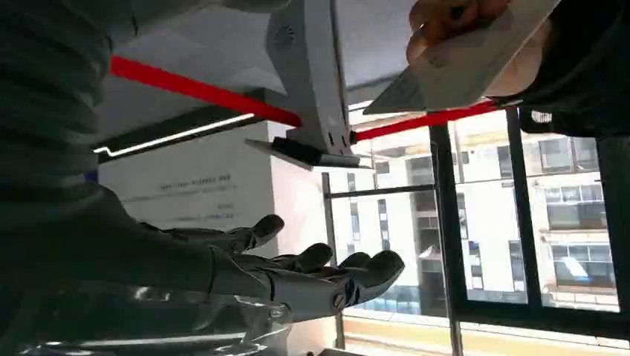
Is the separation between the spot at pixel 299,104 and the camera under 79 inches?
Yes

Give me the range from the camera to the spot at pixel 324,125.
116.0 centimetres

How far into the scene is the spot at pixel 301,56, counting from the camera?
117.6 centimetres

